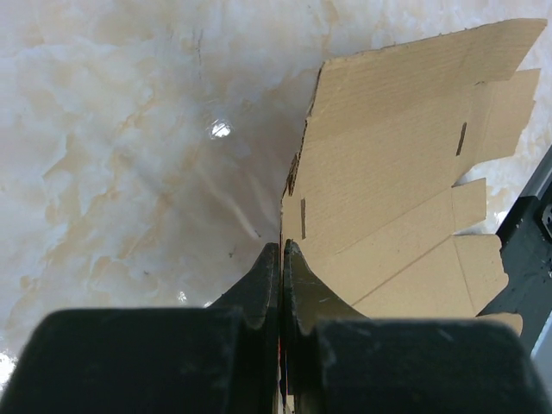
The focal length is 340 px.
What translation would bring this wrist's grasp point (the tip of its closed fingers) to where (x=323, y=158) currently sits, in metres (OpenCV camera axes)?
(0.023, -0.047, 0.044)

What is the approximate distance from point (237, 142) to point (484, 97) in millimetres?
207

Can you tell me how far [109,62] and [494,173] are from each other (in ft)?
1.204

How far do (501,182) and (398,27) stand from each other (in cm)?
19.9

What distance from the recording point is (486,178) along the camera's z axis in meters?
0.347

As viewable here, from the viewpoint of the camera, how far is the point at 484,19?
1.133ft

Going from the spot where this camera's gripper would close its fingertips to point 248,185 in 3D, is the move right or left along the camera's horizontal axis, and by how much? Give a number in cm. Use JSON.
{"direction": "left", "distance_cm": 2.3}

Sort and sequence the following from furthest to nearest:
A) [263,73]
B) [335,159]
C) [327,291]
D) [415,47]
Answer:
[263,73] > [335,159] > [415,47] > [327,291]

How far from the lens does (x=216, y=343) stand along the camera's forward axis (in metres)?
0.032

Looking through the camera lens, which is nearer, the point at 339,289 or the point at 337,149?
the point at 337,149

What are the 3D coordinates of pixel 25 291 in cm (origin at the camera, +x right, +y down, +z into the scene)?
(-13.6, 4.4, 17.7)

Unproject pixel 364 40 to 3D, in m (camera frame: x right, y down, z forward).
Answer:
(0.069, -0.138, 0.277)

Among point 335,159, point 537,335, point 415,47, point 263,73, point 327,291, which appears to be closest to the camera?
point 327,291

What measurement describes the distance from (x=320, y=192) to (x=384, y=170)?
0.060 metres

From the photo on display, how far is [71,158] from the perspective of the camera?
186 mm

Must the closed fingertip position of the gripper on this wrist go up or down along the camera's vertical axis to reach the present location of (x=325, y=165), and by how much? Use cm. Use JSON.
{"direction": "up", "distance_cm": 4.4}

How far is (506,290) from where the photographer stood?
35.9 centimetres

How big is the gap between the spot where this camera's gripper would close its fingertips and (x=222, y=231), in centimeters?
8.5

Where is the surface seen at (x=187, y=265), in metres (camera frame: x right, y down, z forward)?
(-0.059, 0.037, 0.215)

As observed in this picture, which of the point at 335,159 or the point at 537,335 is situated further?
the point at 537,335

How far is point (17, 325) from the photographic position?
17.6cm

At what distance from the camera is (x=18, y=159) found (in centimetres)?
17.6

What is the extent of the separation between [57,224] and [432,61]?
0.231 metres

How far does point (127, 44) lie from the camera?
19.9cm

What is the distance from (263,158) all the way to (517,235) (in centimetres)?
31.0

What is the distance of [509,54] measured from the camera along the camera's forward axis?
9.68 inches

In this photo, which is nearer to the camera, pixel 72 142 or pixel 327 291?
pixel 327 291
